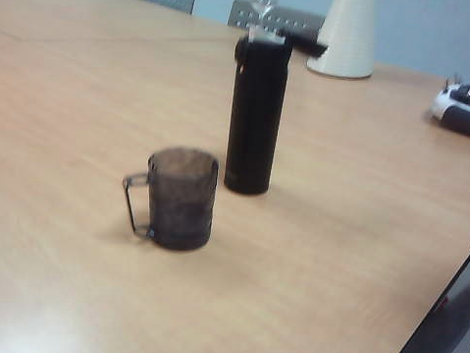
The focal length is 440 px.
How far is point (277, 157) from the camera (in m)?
0.716
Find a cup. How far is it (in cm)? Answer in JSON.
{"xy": [181, 198], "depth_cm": 45.9}
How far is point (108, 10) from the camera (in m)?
1.584
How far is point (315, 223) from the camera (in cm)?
56.5
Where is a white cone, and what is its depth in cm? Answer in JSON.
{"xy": [347, 29], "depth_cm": 106.3}
